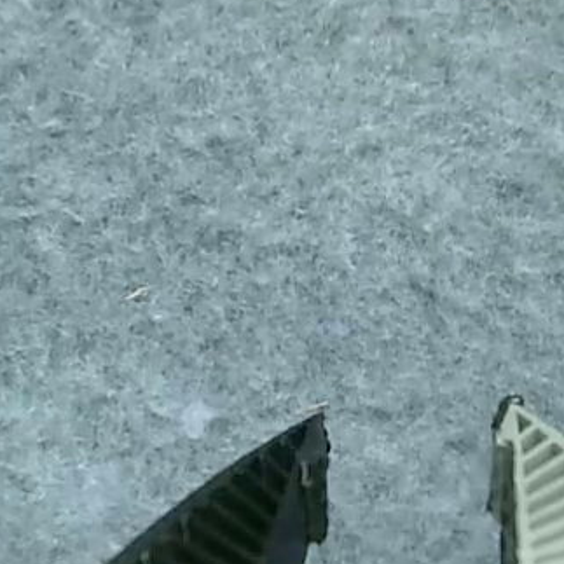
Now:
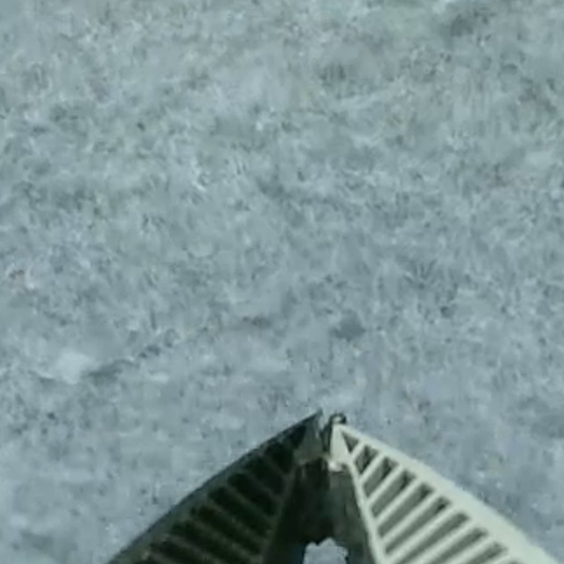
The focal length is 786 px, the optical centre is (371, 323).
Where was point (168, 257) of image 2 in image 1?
[303, 327]
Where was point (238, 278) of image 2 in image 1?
[369, 367]
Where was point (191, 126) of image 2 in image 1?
[353, 197]
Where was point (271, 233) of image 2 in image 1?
[411, 332]
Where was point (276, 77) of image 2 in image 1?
[452, 174]
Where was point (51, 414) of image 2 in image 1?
[158, 448]
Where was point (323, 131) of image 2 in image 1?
[486, 244]
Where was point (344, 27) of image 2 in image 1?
[535, 143]
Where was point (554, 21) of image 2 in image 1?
out of view
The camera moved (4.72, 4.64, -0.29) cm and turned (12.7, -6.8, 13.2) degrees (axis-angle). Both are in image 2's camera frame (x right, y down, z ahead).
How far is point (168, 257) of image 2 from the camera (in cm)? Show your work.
Match in image 1: (303, 327)
Lens distortion: small
Without the rotation = (303, 327) rotated by (-12.7, 6.8, -13.2) degrees = (419, 508)
Disparity in x = 419 - 168 = 251 px
Pixels from centre = 419 - 371 = 48 px
Depth = (focal length * move right - pixels from centre * move ahead) / disparity = (786 * 4.72 - 48 * (-0.29)) / 251 = (3709.92 - (-13.92)) / 251 = 3723.84 / 251 = 14.8 cm
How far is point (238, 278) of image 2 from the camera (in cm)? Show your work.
Match in image 1: (369, 367)
Lens distortion: small
Without the rotation = (369, 367) rotated by (-12.7, 6.8, -13.2) degrees = (495, 535)
Disparity in x = 495 - 238 = 257 px
Pixels from centre = 495 - 371 = 124 px
Depth = (focal length * move right - pixels from centre * move ahead) / disparity = (786 * 4.72 - 124 * (-0.29)) / 257 = (3709.92 - (-35.96)) / 257 = 3745.88 / 257 = 14.6 cm
